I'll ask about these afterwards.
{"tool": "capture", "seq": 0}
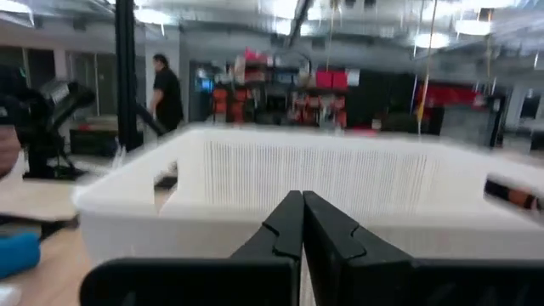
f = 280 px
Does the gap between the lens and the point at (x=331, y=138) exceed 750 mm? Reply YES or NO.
NO

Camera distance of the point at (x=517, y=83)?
4226 mm

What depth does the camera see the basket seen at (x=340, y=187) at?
408 mm

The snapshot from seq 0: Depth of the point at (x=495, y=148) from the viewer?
2277 mm

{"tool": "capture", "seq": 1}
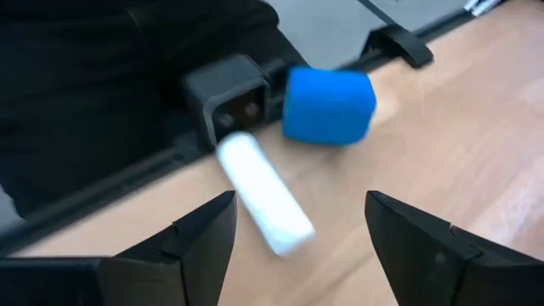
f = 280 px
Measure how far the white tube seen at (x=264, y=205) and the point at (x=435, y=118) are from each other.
177 mm

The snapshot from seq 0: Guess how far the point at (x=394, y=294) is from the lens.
38 mm

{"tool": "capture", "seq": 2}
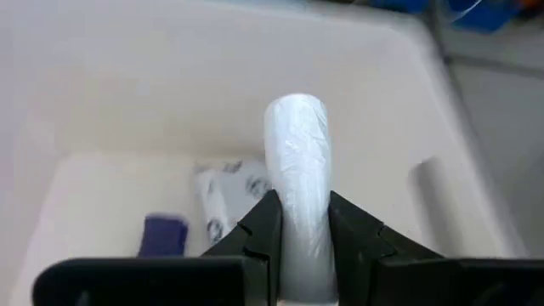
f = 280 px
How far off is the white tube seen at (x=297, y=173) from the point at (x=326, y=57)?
166 mm

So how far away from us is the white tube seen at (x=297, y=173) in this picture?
94 mm

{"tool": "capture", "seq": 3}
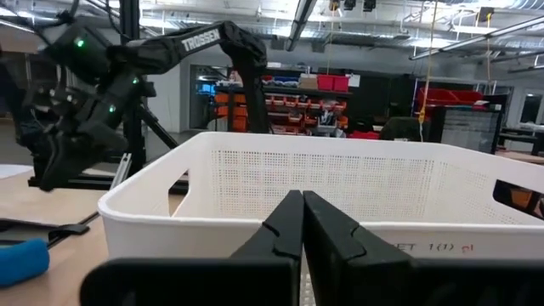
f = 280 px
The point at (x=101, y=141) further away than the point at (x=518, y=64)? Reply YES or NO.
NO

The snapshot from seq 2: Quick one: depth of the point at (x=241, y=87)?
252 mm

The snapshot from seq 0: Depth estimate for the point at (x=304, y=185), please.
405 mm

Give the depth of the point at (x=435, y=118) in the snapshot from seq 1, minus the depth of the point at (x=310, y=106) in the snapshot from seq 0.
-1994 mm

